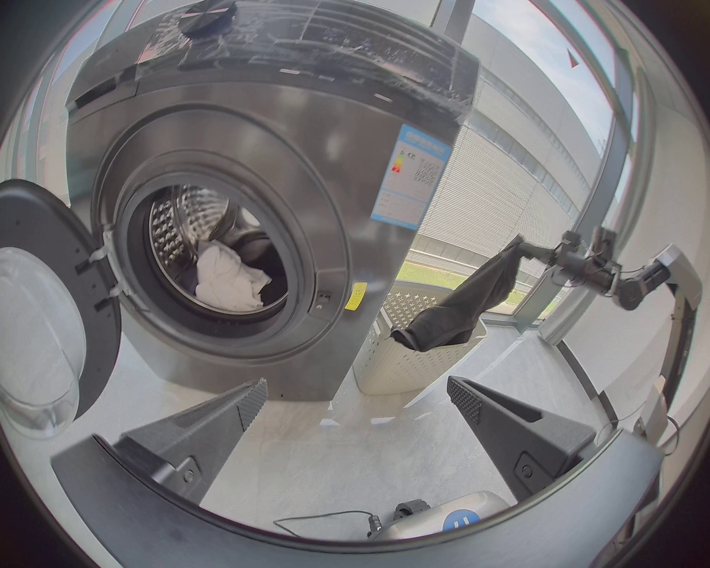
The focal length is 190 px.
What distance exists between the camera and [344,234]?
0.781 feet

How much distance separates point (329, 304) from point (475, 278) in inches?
12.72

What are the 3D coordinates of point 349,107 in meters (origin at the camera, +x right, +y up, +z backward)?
(-0.005, 0.172, -0.149)

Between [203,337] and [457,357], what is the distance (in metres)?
0.721

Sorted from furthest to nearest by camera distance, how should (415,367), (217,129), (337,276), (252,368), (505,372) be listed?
(505,372), (415,367), (252,368), (337,276), (217,129)

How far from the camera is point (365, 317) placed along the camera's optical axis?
0.338m

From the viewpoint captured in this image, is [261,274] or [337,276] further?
[261,274]

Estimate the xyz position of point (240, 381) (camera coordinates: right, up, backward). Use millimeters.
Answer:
(-299, -258, -428)

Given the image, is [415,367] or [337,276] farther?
[415,367]

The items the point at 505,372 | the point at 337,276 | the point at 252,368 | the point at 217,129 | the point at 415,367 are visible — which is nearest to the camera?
the point at 217,129

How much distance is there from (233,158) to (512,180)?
3.585ft

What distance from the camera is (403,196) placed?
0.215 meters

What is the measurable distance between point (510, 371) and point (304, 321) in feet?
4.147

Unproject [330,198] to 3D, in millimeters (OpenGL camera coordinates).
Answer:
(-28, 96, -209)

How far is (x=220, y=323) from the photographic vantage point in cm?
36.3

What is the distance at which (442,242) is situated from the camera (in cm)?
84.4

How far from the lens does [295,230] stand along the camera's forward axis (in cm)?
23.2

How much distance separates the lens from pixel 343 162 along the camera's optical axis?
7.27 inches

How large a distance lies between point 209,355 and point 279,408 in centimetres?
30.6

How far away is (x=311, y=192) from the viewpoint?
0.665 ft

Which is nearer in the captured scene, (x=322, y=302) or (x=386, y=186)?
(x=386, y=186)

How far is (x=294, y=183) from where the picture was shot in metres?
0.195

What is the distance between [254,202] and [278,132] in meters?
0.082
